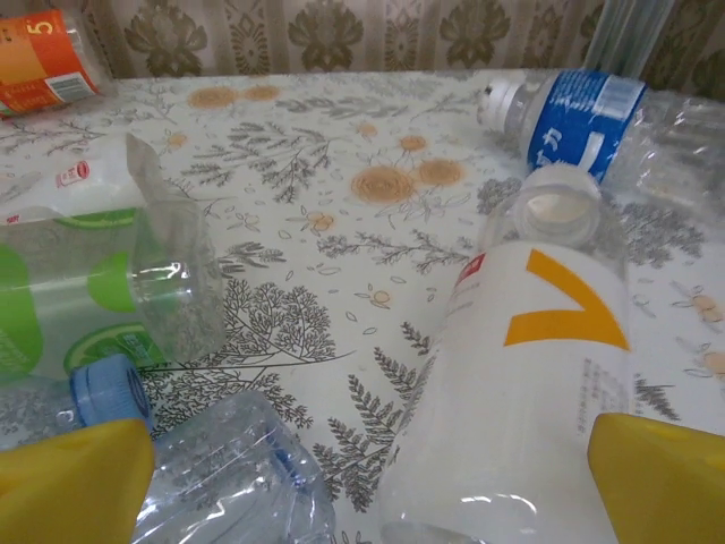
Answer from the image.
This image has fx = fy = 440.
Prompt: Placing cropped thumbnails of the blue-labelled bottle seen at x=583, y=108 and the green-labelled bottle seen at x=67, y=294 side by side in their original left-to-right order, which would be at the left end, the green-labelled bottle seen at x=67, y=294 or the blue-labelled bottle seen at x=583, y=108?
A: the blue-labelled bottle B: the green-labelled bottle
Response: B: the green-labelled bottle

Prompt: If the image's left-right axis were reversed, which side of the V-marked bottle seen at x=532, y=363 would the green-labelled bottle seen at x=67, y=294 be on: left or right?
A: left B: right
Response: B: right

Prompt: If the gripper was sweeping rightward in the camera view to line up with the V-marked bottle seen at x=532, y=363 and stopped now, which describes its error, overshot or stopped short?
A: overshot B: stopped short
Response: B: stopped short

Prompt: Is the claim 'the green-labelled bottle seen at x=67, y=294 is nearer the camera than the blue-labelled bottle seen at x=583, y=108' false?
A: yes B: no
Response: B: no

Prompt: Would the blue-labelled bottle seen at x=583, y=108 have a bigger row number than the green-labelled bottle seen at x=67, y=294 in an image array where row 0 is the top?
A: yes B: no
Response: B: no

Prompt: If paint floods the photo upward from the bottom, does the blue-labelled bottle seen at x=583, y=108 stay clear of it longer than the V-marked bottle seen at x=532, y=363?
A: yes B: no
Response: A: yes

